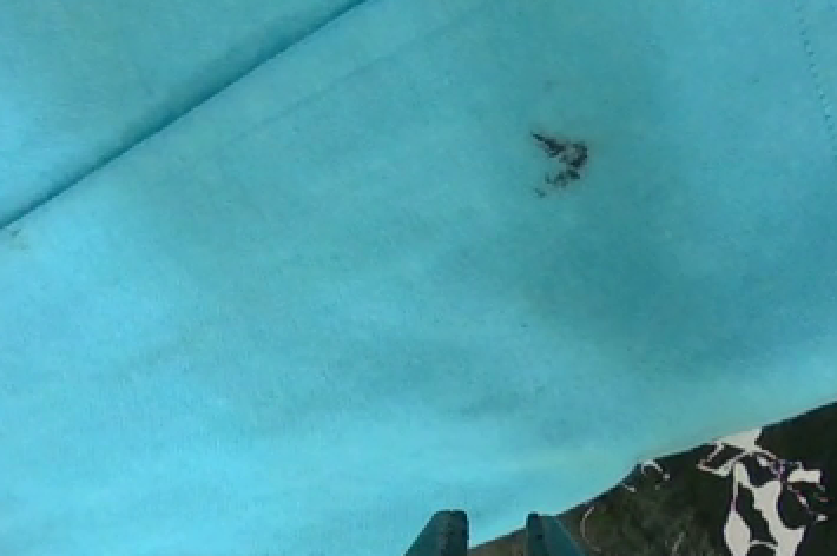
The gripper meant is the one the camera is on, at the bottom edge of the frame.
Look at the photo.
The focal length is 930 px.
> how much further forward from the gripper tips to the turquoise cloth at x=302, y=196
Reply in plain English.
Moving straight along its axis, the tool tip reaches the level of the turquoise cloth at x=302, y=196 after 7.1 cm.
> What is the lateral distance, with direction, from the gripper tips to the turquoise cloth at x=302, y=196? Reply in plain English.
The TCP must translate sideways to align with the turquoise cloth at x=302, y=196, by 3.8 cm to the left.
